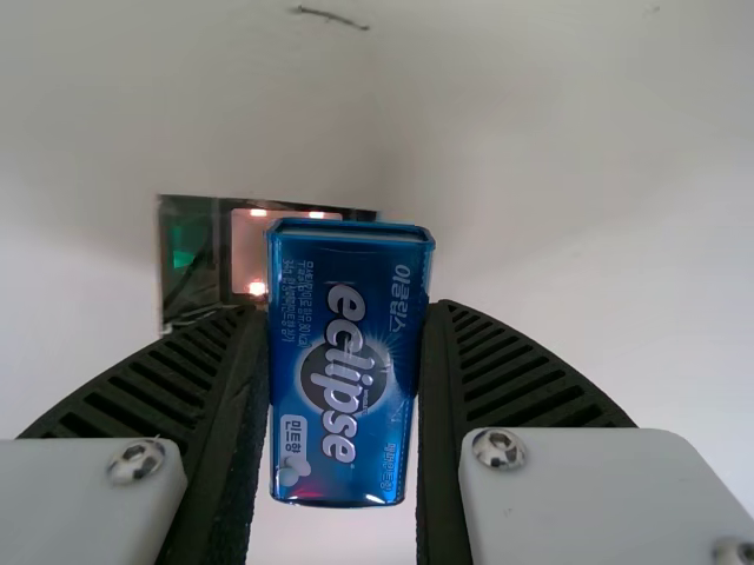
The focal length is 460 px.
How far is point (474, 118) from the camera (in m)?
0.14
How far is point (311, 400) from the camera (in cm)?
11.8
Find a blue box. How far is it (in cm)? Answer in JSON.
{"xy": [349, 281], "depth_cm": 11.0}
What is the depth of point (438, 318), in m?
0.12
